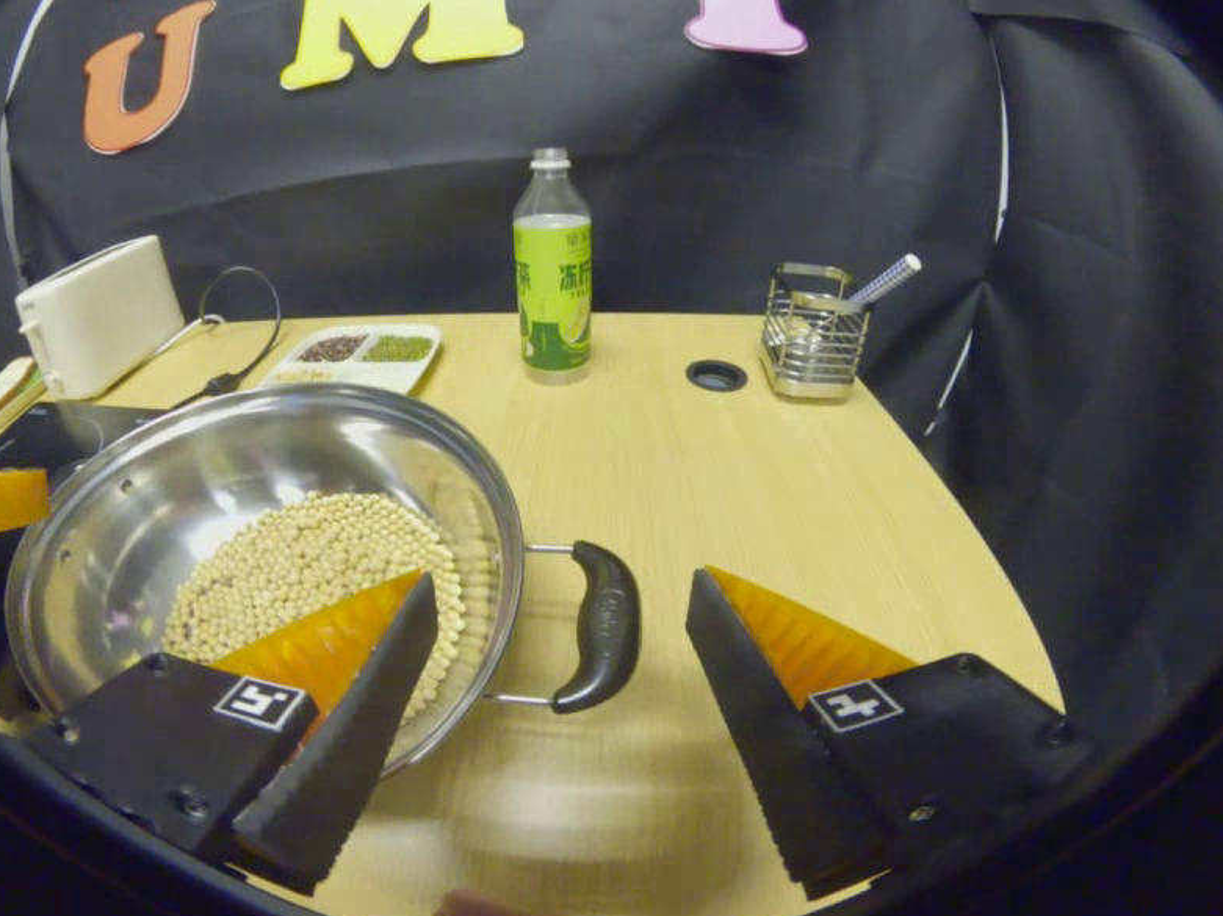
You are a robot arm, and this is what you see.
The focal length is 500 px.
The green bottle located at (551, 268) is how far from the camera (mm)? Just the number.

382

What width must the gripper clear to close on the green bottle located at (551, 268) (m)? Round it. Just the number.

0.06

